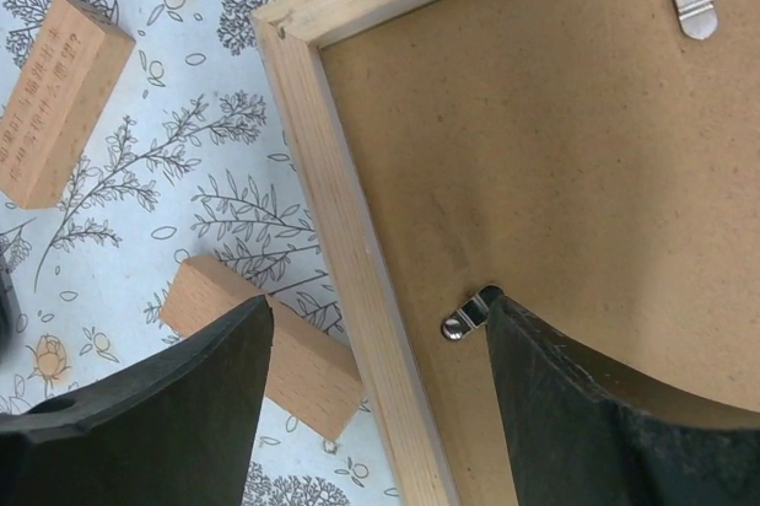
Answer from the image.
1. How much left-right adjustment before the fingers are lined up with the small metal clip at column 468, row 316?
right by 2.7 centimetres
